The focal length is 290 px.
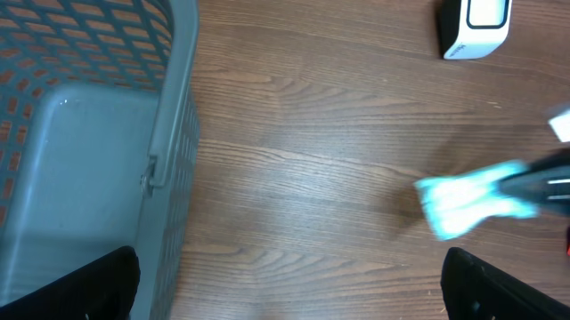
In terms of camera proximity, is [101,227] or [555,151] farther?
[555,151]

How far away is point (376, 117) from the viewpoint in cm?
50.0

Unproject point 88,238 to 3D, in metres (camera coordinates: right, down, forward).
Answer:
(-0.294, 0.116, 0.425)

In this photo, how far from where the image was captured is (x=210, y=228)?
45.0 centimetres

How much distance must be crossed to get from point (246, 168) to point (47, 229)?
304 millimetres

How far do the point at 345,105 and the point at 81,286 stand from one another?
18.52 inches

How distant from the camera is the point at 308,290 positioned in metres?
0.45

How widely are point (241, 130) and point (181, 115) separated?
10.89 inches

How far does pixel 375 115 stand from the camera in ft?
1.64

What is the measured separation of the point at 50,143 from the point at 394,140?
0.55 metres

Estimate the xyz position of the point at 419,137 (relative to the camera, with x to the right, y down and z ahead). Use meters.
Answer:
(0.231, -0.041, 0.504)

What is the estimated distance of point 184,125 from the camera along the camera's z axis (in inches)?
12.70

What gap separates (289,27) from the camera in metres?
0.51

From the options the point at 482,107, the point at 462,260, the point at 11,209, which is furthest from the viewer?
the point at 482,107

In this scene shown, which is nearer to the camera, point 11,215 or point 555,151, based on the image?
point 11,215

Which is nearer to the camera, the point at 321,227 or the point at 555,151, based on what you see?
the point at 321,227

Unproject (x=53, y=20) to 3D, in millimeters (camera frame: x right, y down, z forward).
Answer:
(-229, -138, 282)

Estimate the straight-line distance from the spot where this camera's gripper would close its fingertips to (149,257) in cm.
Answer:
14.6

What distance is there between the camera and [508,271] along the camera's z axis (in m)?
0.49

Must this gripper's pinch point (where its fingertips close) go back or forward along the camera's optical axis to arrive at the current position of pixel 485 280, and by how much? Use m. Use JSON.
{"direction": "back", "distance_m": 0.025}

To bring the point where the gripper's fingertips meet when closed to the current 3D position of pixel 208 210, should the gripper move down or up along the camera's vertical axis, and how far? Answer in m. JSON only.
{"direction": "down", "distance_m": 0.044}

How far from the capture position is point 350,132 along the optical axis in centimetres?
49.2

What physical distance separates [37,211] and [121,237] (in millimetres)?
128

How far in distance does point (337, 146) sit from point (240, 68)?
21.1cm

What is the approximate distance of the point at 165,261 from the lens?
0.29m

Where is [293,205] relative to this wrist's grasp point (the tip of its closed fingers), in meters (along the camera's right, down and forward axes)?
(0.012, 0.039, 0.372)

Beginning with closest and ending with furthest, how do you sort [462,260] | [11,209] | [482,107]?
[462,260] → [11,209] → [482,107]
